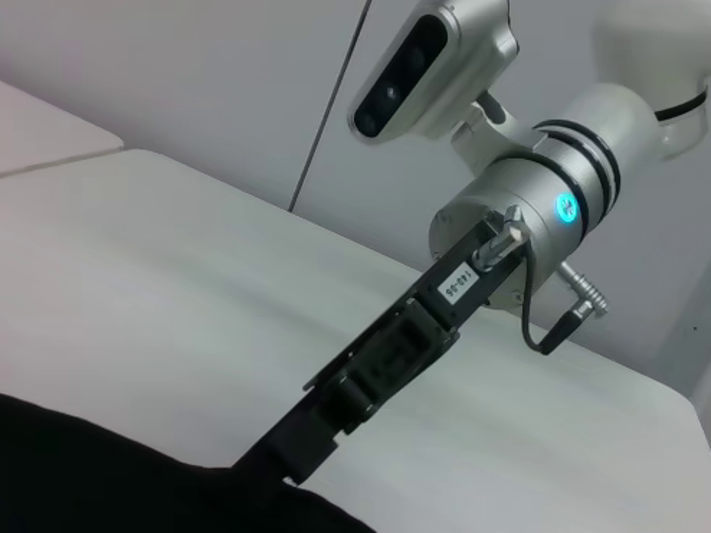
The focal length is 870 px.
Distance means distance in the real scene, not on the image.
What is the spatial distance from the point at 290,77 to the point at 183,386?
451 mm

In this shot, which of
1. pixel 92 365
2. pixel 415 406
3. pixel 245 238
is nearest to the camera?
pixel 92 365

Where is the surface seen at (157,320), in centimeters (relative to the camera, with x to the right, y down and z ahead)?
(-12.3, 3.4, 54.4)

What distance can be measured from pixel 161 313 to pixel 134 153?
0.34 metres

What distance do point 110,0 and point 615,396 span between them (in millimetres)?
607

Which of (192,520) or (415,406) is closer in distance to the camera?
(192,520)

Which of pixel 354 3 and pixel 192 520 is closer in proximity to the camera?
pixel 192 520

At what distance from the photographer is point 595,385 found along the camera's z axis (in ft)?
2.47

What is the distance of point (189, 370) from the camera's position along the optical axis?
1.641 feet

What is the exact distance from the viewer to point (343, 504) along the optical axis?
43.7 centimetres

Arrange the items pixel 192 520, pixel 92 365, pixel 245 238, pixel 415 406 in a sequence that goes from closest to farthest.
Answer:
1. pixel 192 520
2. pixel 92 365
3. pixel 415 406
4. pixel 245 238

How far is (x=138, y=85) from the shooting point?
0.89m

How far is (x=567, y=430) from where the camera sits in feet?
2.09

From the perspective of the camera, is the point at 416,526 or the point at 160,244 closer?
the point at 416,526

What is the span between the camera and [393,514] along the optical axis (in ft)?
1.47

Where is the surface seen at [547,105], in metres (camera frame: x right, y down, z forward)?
(0.176, -0.147, 0.813)

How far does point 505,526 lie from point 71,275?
30.5 cm

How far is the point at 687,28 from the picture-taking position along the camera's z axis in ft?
1.60

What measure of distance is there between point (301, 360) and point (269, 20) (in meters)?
0.41

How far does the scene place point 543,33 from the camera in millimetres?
798

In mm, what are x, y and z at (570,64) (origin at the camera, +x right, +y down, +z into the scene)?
(193, -181, 800)

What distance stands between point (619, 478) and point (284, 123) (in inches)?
18.47

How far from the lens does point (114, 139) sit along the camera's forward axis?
0.87 metres
